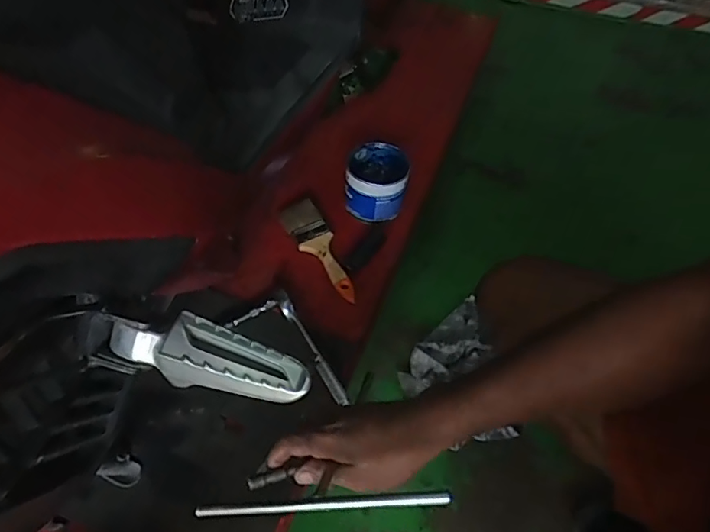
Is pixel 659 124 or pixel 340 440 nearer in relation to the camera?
pixel 340 440

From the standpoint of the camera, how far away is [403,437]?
0.417 m

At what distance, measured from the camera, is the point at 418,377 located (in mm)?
816

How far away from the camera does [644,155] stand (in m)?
1.531

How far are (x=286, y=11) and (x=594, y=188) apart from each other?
1.235 m

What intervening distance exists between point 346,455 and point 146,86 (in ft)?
1.050

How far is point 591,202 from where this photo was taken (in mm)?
1617

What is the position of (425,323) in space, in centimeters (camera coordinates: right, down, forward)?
(12.3, 10.1, 90.9)

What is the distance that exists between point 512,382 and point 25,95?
1.255ft

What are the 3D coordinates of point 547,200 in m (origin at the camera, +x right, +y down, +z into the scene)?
(0.585, -0.203, 1.580)

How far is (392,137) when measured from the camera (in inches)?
43.97

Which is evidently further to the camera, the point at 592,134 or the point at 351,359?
the point at 592,134

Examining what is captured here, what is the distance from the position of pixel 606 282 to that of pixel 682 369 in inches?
5.42

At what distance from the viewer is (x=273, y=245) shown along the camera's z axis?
2.576 feet

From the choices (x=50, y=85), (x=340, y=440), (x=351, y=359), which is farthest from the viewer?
(x=351, y=359)

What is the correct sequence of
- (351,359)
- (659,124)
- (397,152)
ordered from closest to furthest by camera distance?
(351,359), (397,152), (659,124)

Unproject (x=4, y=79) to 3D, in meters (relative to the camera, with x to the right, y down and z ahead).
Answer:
(-0.137, -0.073, 0.185)

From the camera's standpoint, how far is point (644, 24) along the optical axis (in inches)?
59.87

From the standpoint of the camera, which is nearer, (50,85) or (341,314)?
(50,85)

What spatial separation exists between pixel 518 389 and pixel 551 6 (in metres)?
1.552

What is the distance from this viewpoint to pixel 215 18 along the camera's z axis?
25.42 inches

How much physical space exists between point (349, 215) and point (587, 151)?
1.009m

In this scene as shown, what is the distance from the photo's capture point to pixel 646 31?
4.942ft
